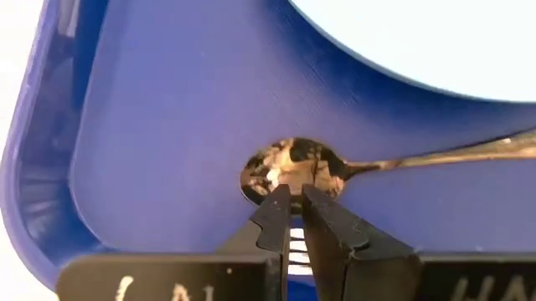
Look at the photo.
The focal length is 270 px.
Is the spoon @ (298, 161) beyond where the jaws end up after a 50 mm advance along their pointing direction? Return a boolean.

false

